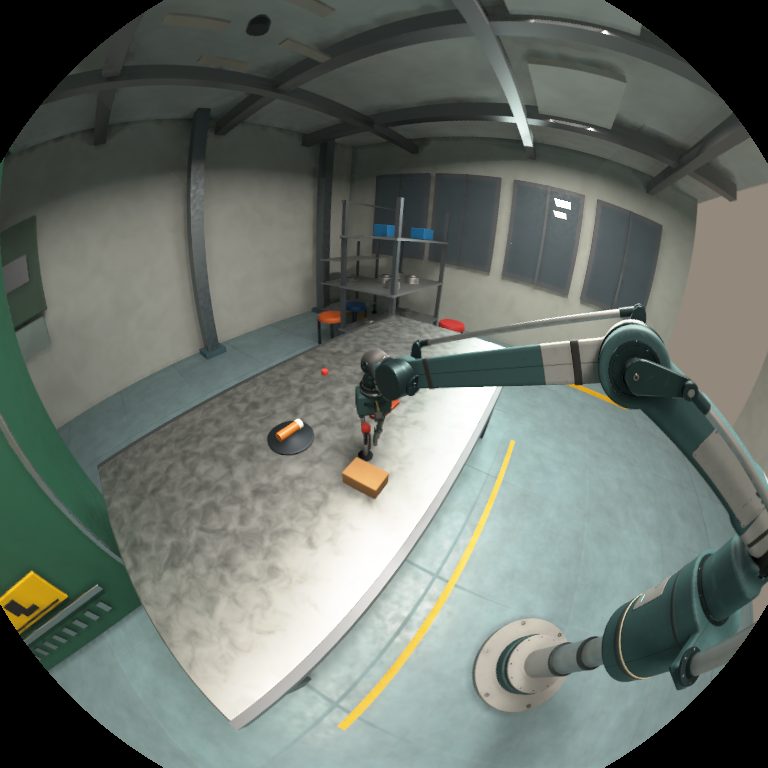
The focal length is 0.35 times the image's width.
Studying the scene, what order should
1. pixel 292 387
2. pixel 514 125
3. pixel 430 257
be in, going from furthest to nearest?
pixel 430 257
pixel 514 125
pixel 292 387

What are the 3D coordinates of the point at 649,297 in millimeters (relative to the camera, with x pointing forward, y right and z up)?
(2385, 3920, 1277)

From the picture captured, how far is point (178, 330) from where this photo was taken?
9.430 feet

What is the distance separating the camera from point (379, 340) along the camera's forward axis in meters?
1.742

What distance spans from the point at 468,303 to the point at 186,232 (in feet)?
14.634

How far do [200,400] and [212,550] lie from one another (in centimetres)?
235.0

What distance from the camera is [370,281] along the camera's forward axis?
327.3 centimetres

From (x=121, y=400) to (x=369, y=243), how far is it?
4945mm

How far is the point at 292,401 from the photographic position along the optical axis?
1.122 metres

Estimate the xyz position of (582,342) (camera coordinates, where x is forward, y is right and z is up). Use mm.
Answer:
(353, 328, 69)

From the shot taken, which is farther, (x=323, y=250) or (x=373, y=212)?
(x=373, y=212)

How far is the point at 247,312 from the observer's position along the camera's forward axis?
149.03 inches

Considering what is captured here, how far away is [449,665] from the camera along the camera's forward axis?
0.732m

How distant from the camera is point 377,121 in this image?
2.344m

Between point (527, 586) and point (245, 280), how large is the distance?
186.74 inches

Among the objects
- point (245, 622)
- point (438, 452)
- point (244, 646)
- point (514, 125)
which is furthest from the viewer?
point (514, 125)

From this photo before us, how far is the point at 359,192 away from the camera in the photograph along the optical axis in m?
4.339

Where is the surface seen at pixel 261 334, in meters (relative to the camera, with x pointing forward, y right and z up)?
(3.855, -1.930, 0.780)

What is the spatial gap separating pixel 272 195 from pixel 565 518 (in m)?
5.286

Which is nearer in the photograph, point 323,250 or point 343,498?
point 343,498

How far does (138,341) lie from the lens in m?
2.388

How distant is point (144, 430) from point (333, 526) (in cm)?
250.9
